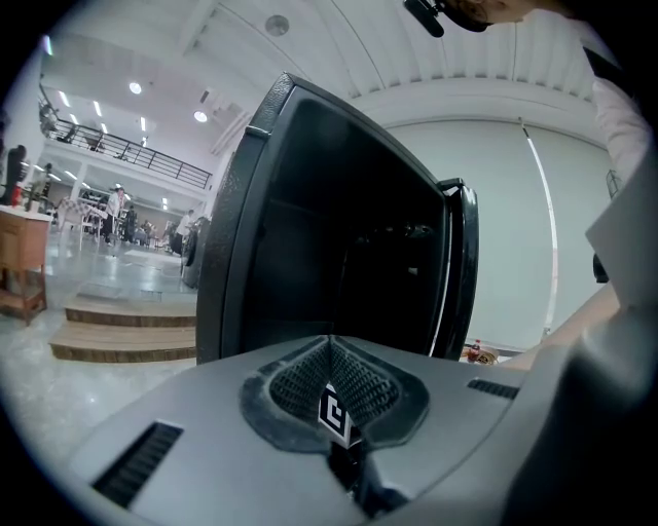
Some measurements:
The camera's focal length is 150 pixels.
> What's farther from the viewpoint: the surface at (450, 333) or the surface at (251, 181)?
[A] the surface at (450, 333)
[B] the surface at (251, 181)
[A]
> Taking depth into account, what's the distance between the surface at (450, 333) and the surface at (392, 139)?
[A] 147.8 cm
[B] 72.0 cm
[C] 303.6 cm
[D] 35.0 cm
[D]
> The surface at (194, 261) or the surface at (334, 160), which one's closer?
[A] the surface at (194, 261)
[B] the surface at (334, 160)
[B]
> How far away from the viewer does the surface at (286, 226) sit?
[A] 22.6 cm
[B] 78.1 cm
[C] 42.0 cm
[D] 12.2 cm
[C]
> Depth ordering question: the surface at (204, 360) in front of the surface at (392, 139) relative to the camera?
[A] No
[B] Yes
[B]
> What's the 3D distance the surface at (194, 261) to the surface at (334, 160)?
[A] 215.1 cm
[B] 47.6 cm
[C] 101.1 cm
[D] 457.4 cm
[A]
